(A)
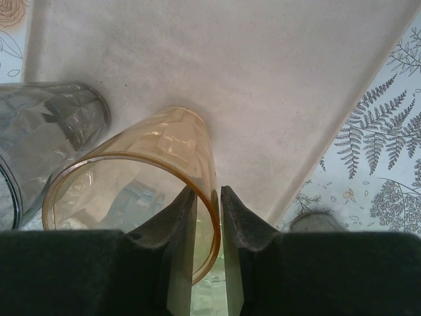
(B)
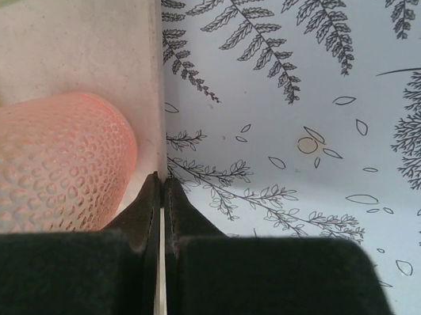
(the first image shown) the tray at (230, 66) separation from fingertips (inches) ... 4.7
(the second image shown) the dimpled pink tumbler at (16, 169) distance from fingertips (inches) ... 2.9
